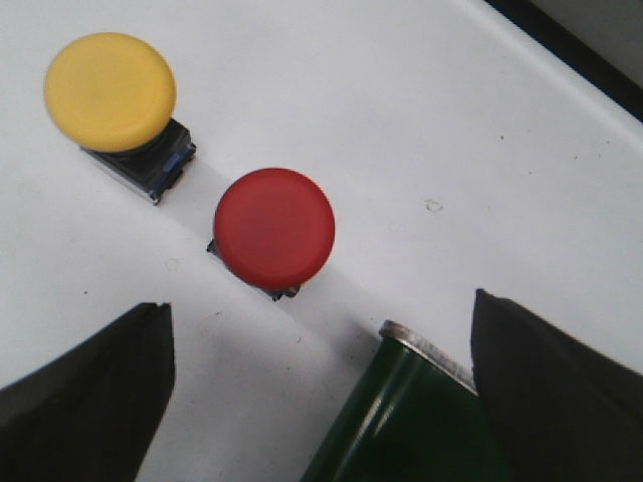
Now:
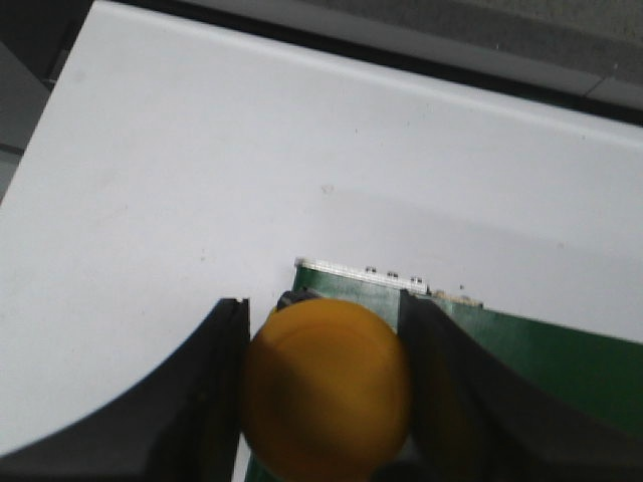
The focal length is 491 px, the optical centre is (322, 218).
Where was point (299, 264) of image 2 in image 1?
[398, 331]
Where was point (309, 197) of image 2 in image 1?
[403, 209]
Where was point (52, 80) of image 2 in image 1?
out of view
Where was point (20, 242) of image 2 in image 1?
out of view
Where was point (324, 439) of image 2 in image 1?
moved
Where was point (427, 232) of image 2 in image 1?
hidden
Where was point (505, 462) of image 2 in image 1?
on the gripper
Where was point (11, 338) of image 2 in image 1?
out of view
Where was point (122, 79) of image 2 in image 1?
out of view
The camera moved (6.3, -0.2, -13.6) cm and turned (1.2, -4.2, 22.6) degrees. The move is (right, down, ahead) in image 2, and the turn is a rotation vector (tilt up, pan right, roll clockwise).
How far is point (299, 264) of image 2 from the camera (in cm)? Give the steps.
In image 1: (398, 331)
Lens distortion: small
Without the rotation = (398, 331) rotated by (-1.2, 4.2, -22.6) degrees = (476, 298)
Parallax in x = 476 - 299 = 177 px
Pixels from centre = 476 - 322 = 154 px
Depth = (focal length * move right - pixels from centre * move ahead) / parallax = (491 * 6.3 - 154 * (-13.6)) / 177 = (3093.3 - (-2094.4)) / 177 = 5187.7 / 177 = 29.3 cm
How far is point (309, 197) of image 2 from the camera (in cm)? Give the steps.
In image 1: (403, 209)
Lens distortion: small
Without the rotation = (403, 209) rotated by (-1.2, 4.2, -22.6) degrees = (432, 181)
Parallax in x = 432 - 309 = 123 px
Pixels from centre = 432 - 322 = 110 px
Depth = (focal length * move right - pixels from centre * move ahead) / parallax = (491 * 6.3 - 110 * (-13.6)) / 123 = (3093.3 - (-1496)) / 123 = 4589.3 / 123 = 37.3 cm
